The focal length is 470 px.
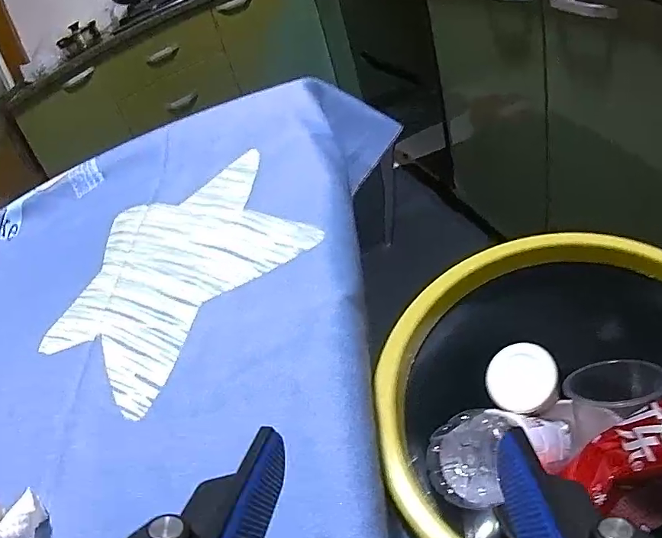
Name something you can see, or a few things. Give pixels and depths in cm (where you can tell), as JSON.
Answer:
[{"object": "clear cup", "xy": [617, 390]}, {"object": "white-capped bottle", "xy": [521, 379], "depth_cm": 27.6}, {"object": "clear plastic bottle", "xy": [464, 455]}, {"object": "red can", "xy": [647, 455], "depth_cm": 19.4}]

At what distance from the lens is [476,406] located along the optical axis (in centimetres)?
29.1

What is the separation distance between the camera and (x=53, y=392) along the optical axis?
248 millimetres

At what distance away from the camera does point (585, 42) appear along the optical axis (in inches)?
23.01

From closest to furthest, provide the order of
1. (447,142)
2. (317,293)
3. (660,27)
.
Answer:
(317,293)
(660,27)
(447,142)

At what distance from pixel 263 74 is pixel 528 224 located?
1259mm

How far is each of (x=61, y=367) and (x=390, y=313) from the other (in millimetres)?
961

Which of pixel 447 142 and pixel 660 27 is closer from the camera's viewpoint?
pixel 660 27

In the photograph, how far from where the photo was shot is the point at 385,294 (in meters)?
1.221

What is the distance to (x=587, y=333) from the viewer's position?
290 mm

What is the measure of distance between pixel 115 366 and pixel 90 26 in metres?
1.951

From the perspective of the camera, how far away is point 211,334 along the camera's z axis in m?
0.241

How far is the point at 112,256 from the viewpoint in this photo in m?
0.339

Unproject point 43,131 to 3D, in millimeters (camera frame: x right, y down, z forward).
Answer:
(-1151, -569, 1567)

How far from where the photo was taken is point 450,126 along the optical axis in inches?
46.25

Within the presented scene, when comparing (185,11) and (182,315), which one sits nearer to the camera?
(182,315)

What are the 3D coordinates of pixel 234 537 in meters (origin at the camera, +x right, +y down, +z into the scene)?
(-0.020, 0.050, 0.077)

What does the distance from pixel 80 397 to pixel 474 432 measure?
231mm
